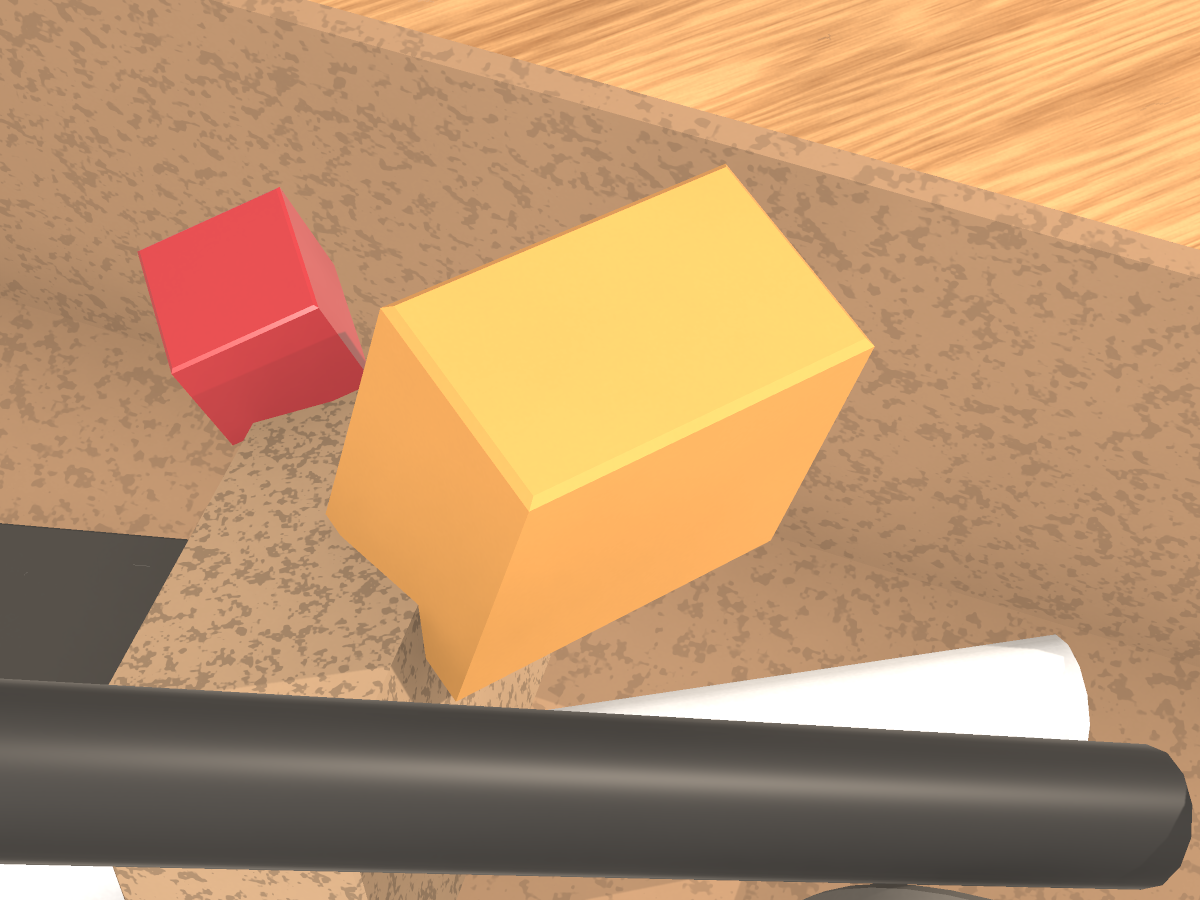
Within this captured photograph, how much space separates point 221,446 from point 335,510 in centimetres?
13.2

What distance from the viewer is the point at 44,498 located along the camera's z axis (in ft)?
1.81

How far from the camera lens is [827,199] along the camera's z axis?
457 mm

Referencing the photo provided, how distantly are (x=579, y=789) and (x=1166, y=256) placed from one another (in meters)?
0.14

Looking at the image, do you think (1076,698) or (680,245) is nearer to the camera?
(680,245)

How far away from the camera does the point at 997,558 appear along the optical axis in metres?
0.53

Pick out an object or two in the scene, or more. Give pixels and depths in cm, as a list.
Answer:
- block (590, 423): 38.5 cm

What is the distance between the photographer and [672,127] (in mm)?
457

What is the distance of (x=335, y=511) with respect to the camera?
43.3 centimetres

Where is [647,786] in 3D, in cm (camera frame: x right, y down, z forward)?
(0.7, 5.0, 39.0)

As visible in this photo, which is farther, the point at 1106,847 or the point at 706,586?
the point at 706,586

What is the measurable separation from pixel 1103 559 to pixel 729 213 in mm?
141

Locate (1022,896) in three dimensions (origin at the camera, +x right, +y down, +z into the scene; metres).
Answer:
(0.081, 0.086, 0.503)

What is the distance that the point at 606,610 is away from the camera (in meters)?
0.43

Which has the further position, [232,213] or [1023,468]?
[1023,468]

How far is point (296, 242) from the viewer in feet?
1.47

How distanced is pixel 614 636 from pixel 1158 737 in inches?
4.38

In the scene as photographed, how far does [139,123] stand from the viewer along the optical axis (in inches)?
20.09
